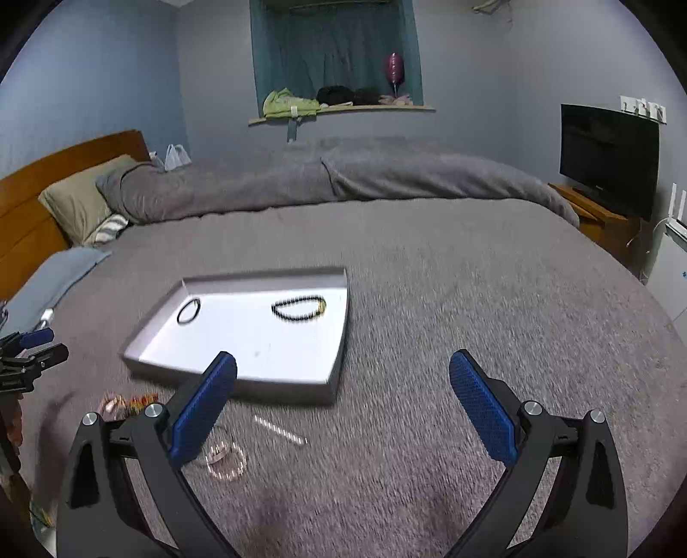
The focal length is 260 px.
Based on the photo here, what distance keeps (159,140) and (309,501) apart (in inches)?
94.46

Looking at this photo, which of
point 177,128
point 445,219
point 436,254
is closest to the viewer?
point 436,254

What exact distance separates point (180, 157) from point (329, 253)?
2.066 m

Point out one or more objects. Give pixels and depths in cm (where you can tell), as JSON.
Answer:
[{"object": "beaded bracelet", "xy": [299, 308]}, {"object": "pale bracelet", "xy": [225, 462]}, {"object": "tray", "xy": [266, 343], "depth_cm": 29.9}, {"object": "cord bracelet", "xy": [189, 310]}, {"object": "TV", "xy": [609, 155]}]

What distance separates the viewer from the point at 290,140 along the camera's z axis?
204.4 cm

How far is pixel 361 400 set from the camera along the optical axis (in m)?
0.221

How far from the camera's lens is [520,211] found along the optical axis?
0.575 metres

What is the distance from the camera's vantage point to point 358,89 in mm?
2191

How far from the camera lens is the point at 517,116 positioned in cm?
147.5

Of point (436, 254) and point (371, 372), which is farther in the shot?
point (436, 254)

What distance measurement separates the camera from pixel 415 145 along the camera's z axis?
1.060m

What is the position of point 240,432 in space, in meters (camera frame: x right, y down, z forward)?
(-0.091, 0.138, 0.200)

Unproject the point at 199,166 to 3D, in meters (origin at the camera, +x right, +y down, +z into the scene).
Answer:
(-0.735, -0.593, 1.136)

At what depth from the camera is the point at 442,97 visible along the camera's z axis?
177.3 centimetres

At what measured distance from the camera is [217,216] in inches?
30.42

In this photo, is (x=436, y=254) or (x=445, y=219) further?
(x=445, y=219)

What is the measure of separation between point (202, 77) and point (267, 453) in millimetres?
2769

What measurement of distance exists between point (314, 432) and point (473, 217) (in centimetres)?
56.7
